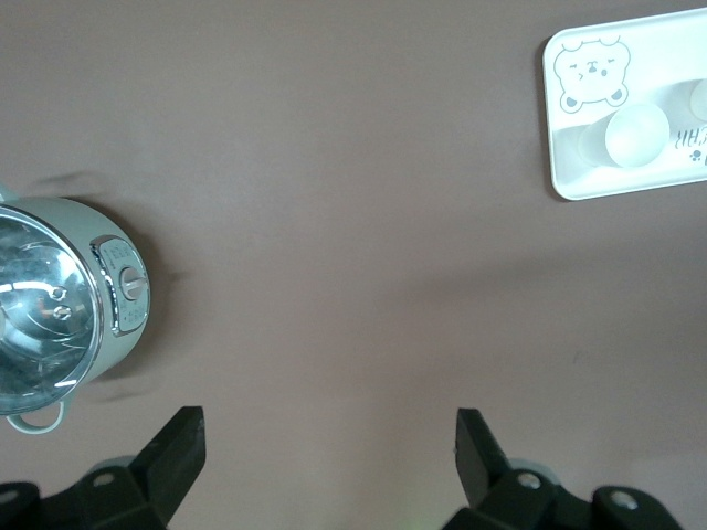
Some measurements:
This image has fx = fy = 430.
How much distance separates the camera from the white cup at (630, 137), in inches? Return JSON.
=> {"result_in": 19.9}
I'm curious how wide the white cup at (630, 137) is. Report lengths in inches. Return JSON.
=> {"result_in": 2.7}
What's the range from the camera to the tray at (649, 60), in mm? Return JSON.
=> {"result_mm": 569}
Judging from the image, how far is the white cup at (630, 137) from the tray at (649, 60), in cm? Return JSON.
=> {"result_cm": 15.4}
